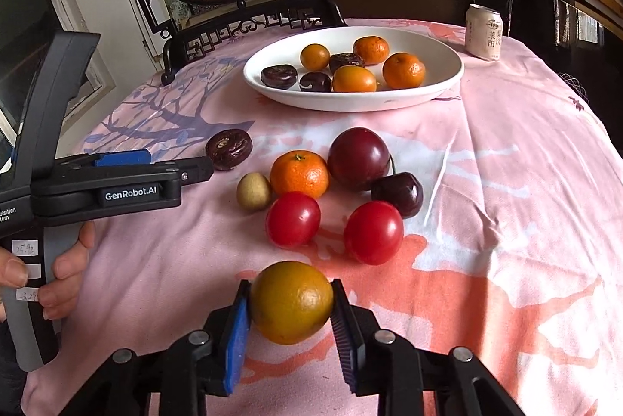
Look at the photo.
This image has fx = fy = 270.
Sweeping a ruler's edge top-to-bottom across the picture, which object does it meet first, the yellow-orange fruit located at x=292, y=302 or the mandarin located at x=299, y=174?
the mandarin

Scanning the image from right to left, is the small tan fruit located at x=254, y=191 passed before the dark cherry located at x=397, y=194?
no

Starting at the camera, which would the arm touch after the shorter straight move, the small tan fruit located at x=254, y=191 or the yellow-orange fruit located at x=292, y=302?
the yellow-orange fruit

